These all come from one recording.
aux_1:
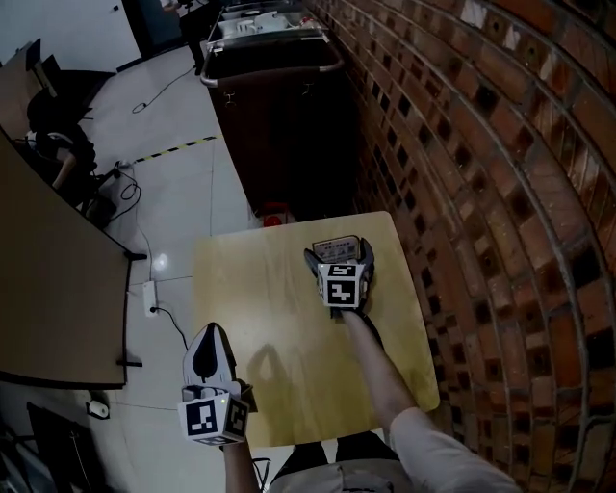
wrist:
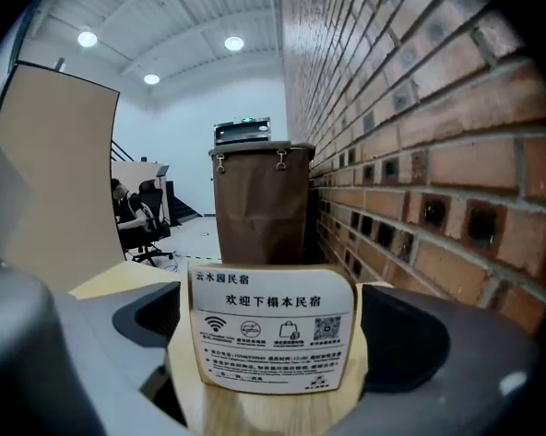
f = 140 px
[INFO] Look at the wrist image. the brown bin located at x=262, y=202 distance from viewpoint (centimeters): 50
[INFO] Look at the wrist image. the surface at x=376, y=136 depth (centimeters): 23
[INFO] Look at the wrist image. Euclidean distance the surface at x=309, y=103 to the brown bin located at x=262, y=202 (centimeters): 83
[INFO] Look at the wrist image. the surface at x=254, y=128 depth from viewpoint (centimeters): 371
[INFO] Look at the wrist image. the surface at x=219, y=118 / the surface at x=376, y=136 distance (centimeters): 477
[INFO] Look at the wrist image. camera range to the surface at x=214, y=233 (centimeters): 268
